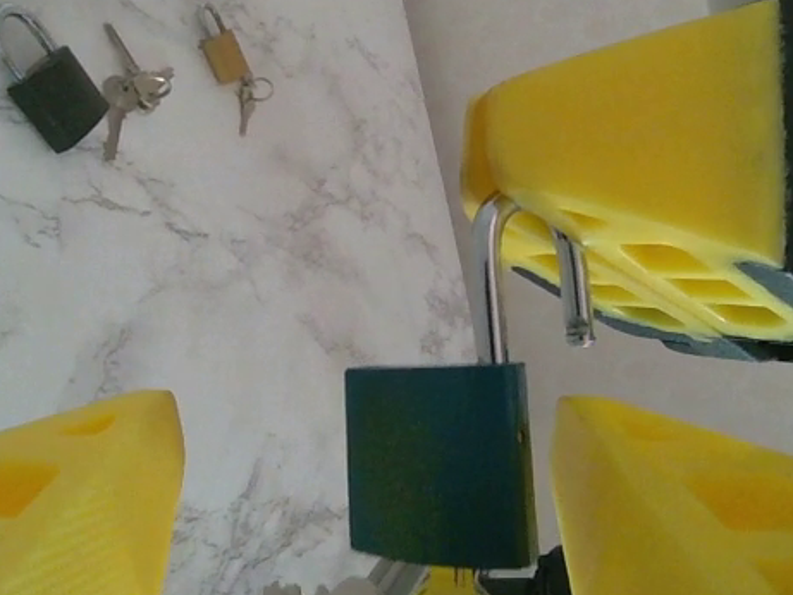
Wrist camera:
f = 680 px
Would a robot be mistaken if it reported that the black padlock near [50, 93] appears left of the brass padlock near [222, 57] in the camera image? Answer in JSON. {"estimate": "no"}
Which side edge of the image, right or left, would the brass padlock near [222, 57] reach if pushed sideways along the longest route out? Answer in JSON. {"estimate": "right"}
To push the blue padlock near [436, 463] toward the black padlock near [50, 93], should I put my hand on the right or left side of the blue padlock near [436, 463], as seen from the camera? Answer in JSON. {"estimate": "right"}
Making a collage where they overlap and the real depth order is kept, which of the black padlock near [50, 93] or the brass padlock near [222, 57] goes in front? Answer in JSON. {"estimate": "the black padlock"}
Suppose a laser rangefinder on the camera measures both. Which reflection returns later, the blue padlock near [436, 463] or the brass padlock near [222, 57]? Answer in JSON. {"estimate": "the brass padlock"}
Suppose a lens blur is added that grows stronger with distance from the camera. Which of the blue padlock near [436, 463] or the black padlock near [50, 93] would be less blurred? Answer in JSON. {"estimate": "the blue padlock"}
